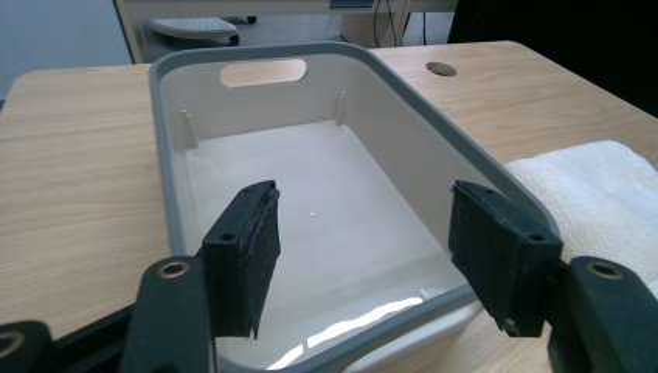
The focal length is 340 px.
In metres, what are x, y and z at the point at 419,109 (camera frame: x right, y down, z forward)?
(0.072, -0.061, 0.268)

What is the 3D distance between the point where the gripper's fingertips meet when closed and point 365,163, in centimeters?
22.5

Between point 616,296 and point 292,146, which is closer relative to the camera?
point 616,296

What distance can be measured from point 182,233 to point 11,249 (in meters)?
0.171

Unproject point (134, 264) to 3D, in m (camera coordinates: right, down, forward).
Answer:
(-0.135, 0.054, 0.232)

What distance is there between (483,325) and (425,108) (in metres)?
0.163

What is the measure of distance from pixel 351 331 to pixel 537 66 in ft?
1.946

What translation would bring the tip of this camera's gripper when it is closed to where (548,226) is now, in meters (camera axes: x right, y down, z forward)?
(0.111, 0.014, 0.070)

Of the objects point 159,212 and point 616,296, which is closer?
point 616,296

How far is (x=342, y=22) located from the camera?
2.106 meters

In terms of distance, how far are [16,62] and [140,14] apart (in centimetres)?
41.1

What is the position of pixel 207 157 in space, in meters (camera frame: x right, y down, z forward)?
(-0.114, -0.027, 0.314)

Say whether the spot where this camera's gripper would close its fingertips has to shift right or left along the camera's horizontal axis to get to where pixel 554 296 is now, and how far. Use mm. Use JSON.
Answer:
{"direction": "right", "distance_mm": 36}

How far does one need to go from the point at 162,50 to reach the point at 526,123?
5.798ft

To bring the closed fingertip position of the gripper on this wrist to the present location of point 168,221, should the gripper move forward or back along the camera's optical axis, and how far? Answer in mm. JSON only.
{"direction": "forward", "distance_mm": 41}

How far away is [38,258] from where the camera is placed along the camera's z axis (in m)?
0.227

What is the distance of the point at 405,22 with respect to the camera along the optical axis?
168.5 centimetres

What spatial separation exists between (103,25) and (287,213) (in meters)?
1.267

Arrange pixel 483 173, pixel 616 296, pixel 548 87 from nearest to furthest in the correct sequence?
pixel 616 296 < pixel 483 173 < pixel 548 87

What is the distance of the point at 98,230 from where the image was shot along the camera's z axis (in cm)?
24.8

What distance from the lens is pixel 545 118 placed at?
451 mm

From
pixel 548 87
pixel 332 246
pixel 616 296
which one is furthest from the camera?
pixel 548 87

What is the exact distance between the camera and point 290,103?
0.347 m

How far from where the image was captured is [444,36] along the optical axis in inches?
70.89

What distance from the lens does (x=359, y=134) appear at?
0.357 m

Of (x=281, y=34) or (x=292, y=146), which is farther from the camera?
(x=281, y=34)

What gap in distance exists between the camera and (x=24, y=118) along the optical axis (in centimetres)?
33.0
